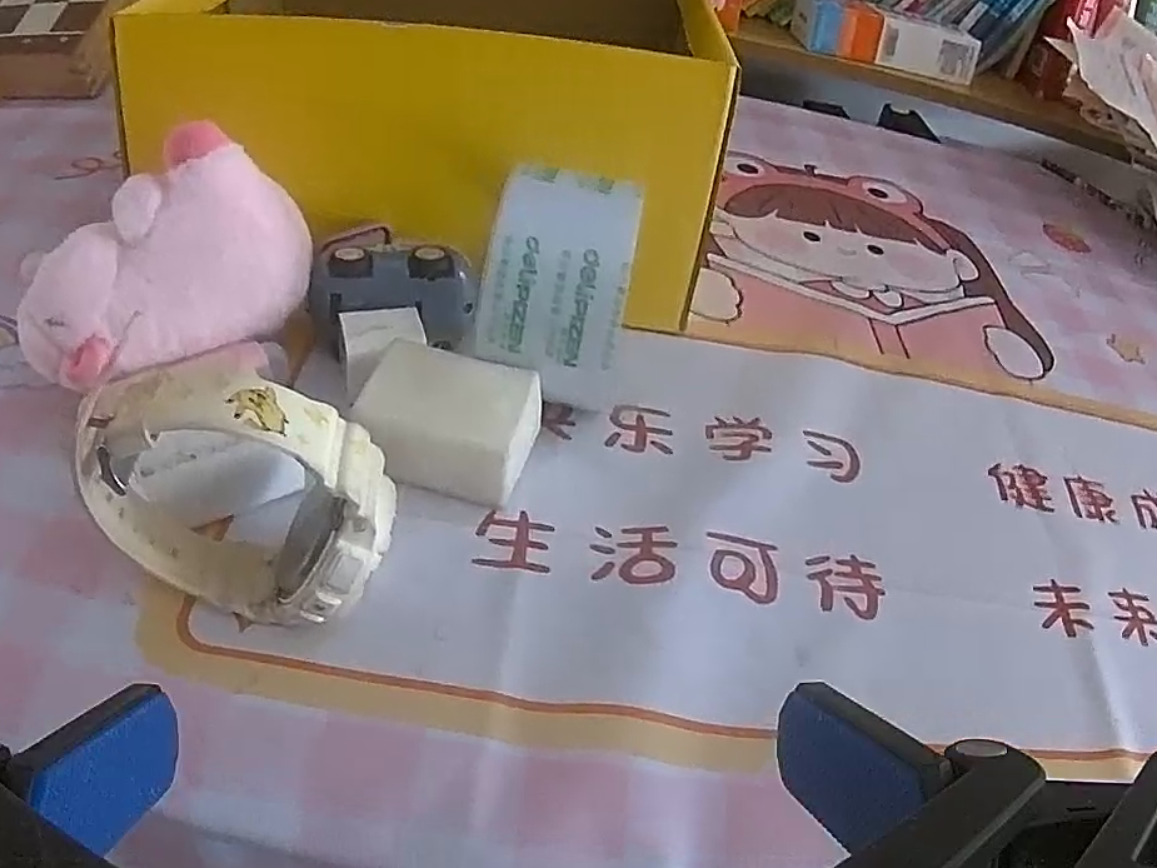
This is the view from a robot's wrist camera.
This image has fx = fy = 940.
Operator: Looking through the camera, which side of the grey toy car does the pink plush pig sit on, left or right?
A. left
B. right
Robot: A
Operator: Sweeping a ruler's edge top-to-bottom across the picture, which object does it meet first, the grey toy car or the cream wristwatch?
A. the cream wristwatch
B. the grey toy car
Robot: B
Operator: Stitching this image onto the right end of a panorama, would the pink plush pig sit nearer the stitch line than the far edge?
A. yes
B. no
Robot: A
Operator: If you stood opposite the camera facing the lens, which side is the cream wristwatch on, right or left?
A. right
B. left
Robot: A
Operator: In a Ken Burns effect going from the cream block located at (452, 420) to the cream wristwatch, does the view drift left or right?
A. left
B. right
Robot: A
